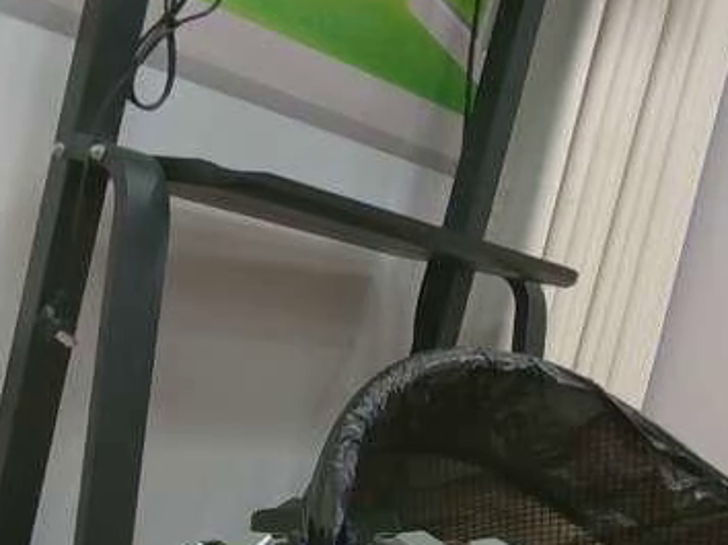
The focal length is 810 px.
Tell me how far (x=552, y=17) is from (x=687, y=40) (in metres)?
0.233

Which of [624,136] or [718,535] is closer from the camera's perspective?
[718,535]

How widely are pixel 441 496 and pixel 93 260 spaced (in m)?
0.632

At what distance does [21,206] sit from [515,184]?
2.091 ft

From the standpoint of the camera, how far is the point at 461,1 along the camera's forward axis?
3.699 feet

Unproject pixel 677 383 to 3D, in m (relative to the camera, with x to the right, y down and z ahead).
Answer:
(0.491, 0.177, 1.316)

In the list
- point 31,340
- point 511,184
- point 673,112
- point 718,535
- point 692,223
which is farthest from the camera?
point 692,223

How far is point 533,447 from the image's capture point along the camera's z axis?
1.009ft

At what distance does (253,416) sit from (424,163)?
416 mm

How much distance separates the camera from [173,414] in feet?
3.047

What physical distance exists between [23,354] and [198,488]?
0.371m

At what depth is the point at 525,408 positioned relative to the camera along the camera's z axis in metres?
0.300

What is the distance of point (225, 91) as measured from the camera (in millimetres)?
912

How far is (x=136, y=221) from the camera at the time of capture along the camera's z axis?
589mm

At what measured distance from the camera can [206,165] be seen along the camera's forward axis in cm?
59.4

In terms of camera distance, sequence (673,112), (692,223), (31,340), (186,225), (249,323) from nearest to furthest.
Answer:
(31,340)
(186,225)
(249,323)
(673,112)
(692,223)

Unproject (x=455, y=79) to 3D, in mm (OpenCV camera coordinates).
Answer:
(123, -262, 1147)

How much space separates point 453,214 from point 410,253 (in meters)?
0.155

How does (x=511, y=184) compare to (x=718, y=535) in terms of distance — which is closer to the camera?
(x=718, y=535)

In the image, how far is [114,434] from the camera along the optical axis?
1.863 ft

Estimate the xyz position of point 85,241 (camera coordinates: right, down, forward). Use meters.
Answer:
(-0.239, -0.027, 0.679)

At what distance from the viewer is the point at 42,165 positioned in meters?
0.787

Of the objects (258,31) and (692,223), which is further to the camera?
(692,223)
